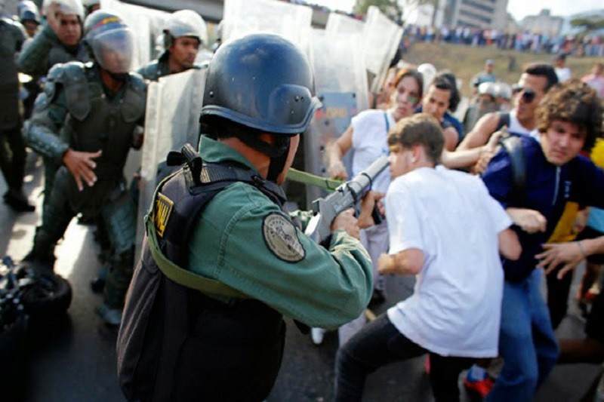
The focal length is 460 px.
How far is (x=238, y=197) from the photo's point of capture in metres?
1.08

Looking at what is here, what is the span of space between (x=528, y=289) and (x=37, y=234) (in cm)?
312

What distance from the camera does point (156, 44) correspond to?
5.32m

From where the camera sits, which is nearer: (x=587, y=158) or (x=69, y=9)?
(x=587, y=158)

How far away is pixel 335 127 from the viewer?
395 centimetres

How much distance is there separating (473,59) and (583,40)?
9.82 meters

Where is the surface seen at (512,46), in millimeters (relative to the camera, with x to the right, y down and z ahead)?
(20561, -15135, 44844)

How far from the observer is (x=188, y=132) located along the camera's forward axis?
292 centimetres

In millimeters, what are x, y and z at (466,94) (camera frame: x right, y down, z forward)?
(11162, -7236, 31172)

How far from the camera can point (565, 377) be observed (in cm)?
317

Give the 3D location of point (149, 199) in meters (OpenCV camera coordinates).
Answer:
(-0.95, -0.01, 2.84)

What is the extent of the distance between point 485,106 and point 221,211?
5.08m

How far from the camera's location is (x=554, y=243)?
237 centimetres

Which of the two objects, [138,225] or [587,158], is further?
[138,225]

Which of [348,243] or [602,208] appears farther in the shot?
[602,208]

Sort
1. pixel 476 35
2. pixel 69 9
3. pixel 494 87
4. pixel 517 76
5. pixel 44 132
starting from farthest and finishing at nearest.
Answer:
pixel 476 35 > pixel 517 76 > pixel 494 87 > pixel 69 9 > pixel 44 132

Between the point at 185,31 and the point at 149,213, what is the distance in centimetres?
284

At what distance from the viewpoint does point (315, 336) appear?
3.17 metres

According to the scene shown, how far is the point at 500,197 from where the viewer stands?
7.31 feet

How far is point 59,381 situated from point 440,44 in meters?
49.3

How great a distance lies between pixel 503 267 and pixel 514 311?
0.73 feet

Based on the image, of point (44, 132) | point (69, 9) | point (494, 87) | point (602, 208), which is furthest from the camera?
point (494, 87)

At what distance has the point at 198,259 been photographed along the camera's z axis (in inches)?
44.2
